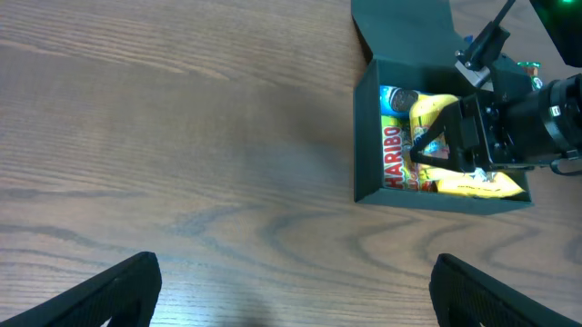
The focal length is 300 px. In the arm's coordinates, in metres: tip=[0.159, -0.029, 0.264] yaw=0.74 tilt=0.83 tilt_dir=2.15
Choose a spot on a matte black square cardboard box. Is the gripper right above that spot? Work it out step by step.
Matte black square cardboard box: at (409, 49)
Going straight down, the gripper lands at: (251, 271)
Gap right in the image ≈ 0.213 m
Gap up in the image ≈ 0.312 m
Image right, in the arm's axes = (cos(yaw), sin(yaw)) = (cos(0.74), sin(0.74)) = (0.738, 0.674)
Image up, in the arm's axes = (-sin(yaw), cos(yaw)) = (-0.674, 0.738)
Move = gap right * image right + gap up * image up = 0.213 * (0.738, 0.674) + 0.312 * (-0.674, 0.738) = (-0.053, 0.374) m
New position = tip + move = (0.159, -0.029) + (-0.053, 0.374) = (0.106, 0.345) m
Length of the move = sqrt((-0.053)^2 + 0.374^2) = 0.378 m
Lined up (within 0.02 m)? 0.378 >= 0.02, so no
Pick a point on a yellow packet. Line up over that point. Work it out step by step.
Yellow packet: at (486, 185)
Going straight down, the gripper lands at: (251, 271)
Gap right in the image ≈ 0.281 m
Gap up in the image ≈ 0.103 m
Image right, in the arm's axes = (cos(yaw), sin(yaw)) = (cos(0.74), sin(0.74)) = (0.738, 0.674)
Image up, in the arm's axes = (-sin(yaw), cos(yaw)) = (-0.674, 0.738)
Move = gap right * image right + gap up * image up = 0.281 * (0.738, 0.674) + 0.103 * (-0.674, 0.738) = (0.138, 0.265) m
New position = tip + move = (0.159, -0.029) + (0.138, 0.265) = (0.297, 0.236) m
Length of the move = sqrt(0.138^2 + 0.265^2) = 0.299 m
Lined up before the move (within 0.02 m)? 0.299 >= 0.02, so no
